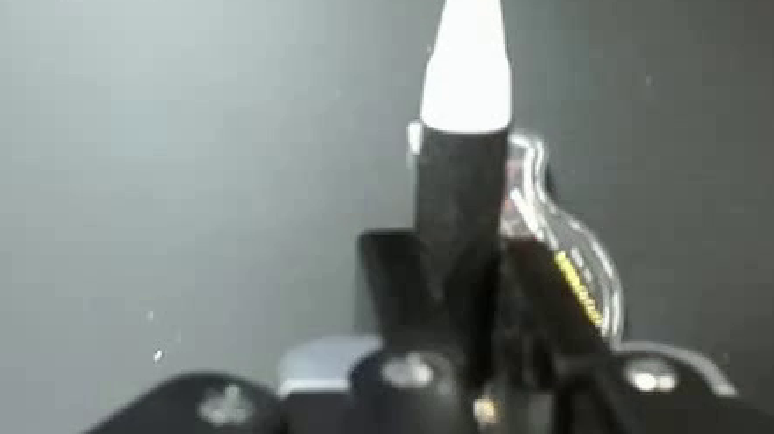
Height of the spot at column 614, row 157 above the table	0.0 cm.
